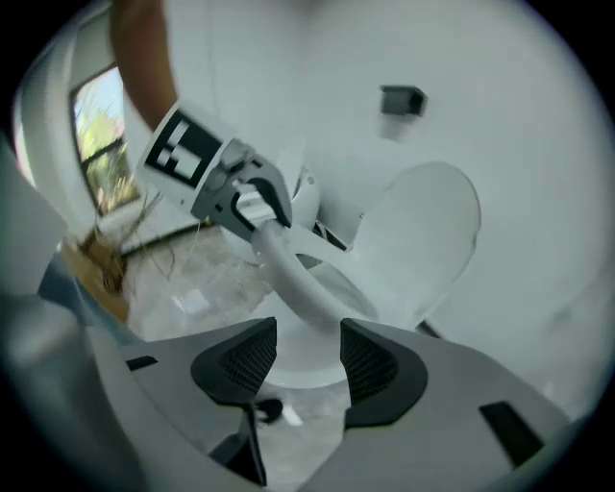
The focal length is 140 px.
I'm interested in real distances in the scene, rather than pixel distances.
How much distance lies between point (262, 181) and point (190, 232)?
161.4 centimetres

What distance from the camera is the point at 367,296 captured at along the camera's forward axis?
440 mm

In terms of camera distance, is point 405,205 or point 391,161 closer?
point 405,205

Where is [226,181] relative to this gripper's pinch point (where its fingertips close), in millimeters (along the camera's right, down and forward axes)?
(-83, -127, 29)

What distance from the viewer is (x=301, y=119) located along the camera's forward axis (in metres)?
1.091

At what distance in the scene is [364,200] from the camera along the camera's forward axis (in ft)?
2.736

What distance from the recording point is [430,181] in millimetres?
296

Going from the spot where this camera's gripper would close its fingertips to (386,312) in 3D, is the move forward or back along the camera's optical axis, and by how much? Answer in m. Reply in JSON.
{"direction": "forward", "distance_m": 0.288}

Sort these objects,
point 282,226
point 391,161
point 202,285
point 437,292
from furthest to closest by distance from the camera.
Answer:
point 202,285, point 391,161, point 437,292, point 282,226

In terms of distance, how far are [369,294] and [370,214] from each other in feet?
0.891

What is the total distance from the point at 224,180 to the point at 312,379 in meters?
0.424

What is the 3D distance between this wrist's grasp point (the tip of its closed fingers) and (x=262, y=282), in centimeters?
90.0

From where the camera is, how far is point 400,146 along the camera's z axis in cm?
53.0

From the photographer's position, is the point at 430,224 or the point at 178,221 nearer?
the point at 430,224

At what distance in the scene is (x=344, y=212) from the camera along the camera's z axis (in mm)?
1027

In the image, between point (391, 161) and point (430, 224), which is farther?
point (391, 161)

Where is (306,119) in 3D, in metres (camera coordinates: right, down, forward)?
(-0.031, -1.161, 1.039)

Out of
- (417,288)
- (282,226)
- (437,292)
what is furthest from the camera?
(417,288)

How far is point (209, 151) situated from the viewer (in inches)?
4.13

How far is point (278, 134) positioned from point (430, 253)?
1.544 m

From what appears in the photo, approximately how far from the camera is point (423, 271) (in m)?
0.355

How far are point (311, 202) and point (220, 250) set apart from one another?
0.879 metres

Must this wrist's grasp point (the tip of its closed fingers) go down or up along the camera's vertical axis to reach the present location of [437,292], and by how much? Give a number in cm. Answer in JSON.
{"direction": "down", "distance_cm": 7.0}

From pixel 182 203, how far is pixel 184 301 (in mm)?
1062

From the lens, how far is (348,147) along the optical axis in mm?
793

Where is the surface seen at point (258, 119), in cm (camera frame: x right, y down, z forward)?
(-46.7, -117.4, 100.8)

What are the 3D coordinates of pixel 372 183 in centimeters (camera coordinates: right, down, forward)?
(35.7, -37.6, 74.2)
